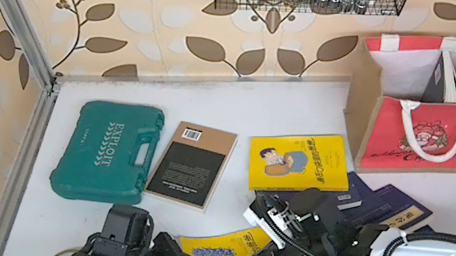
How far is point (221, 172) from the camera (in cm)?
103.5
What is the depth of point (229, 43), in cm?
116.8
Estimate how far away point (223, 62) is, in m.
1.221
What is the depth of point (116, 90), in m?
1.210
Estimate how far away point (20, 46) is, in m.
1.146
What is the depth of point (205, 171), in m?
1.025
